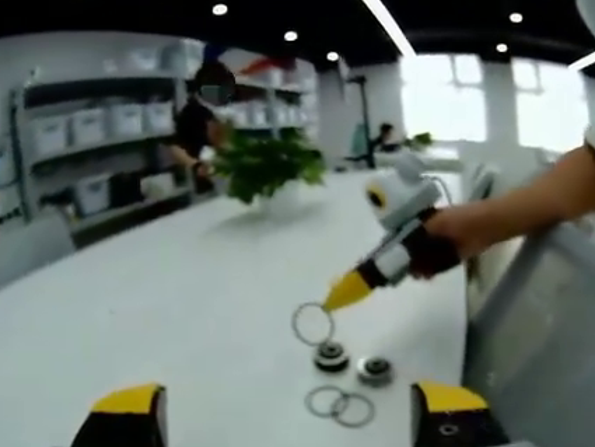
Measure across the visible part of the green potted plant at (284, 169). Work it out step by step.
Physical span ≈ 35.7 cm
Opposite edges: (214, 169), (324, 169)
Span in pixels = 324 − 214 = 110 px
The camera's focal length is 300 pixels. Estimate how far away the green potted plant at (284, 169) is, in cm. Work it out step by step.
Distance from the camera = focal length × physical span ÷ span in pixels = 300 × 35.7 ÷ 110 = 97.4 cm
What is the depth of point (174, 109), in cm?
239.6
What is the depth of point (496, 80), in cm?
332.6
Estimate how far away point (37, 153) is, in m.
1.448
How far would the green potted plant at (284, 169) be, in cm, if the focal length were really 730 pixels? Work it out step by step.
Distance from the camera = focal length × physical span ÷ span in pixels = 730 × 35.7 ÷ 110 = 236.9 cm
